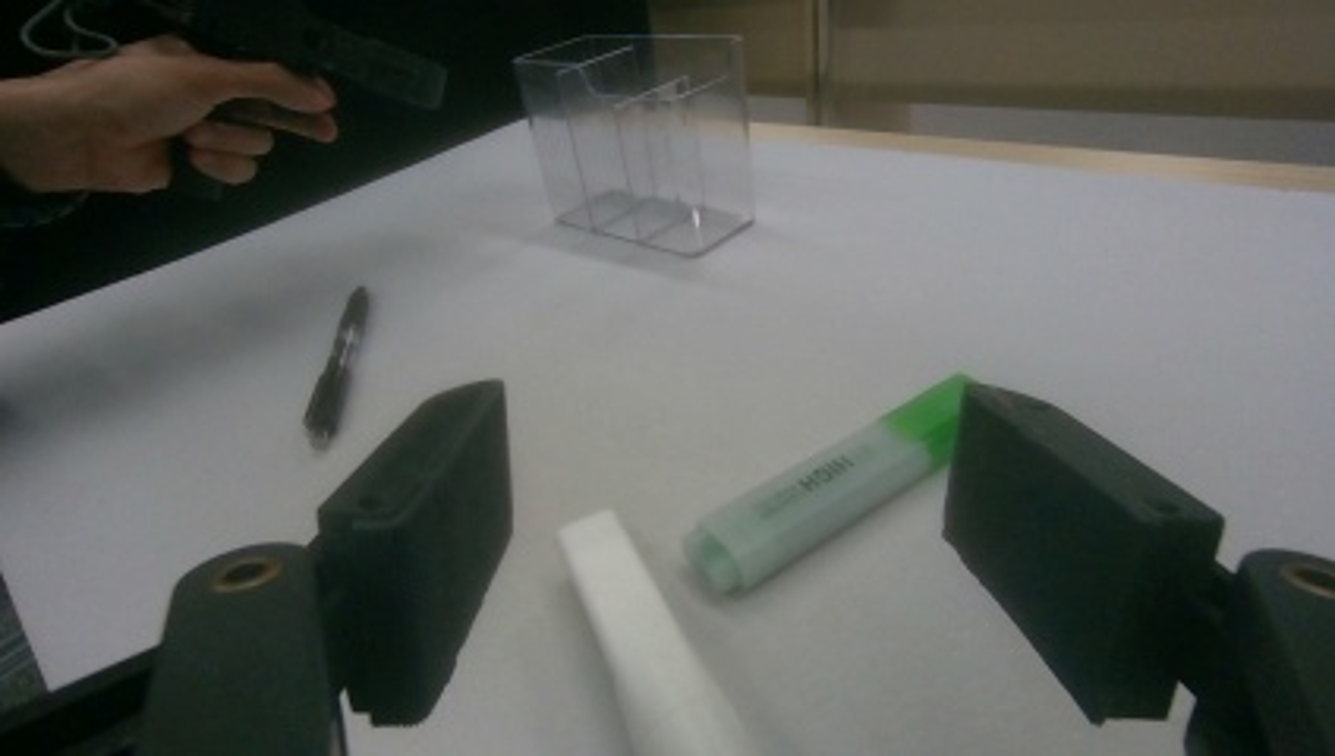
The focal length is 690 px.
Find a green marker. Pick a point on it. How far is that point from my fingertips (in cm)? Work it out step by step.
Where the fingertips would meet: pixel (720, 418), depth ≈ 11.2 cm
Green marker: pixel (754, 537), depth ≈ 19.6 cm
Forward = object depth - fingertip depth = 19.6 - 11.2 = 8.4 cm
Right of the fingertips ≈ 1.6 cm
Down from the fingertips ≈ 3.9 cm
Distance = √(forward² + right² + down²) = √(8.4² + 1.6² + 3.9²) = 9.4 cm
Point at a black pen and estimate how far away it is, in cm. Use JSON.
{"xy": [332, 385], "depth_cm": 31.1}
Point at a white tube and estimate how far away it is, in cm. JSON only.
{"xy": [678, 716], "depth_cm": 14.6}
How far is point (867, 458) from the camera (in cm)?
21.5
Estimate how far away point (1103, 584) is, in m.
0.062
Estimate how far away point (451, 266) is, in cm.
41.6
